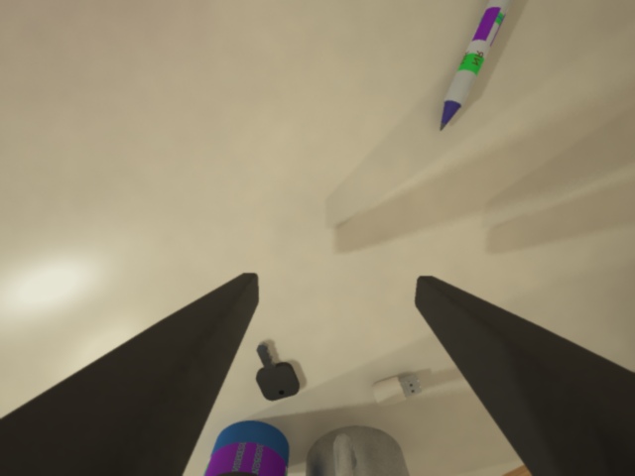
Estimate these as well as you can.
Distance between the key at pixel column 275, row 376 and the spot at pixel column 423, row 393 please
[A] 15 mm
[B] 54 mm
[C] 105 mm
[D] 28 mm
C

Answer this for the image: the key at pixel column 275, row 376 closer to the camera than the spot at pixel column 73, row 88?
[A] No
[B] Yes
A

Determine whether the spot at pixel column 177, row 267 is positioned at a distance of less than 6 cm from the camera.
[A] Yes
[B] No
B

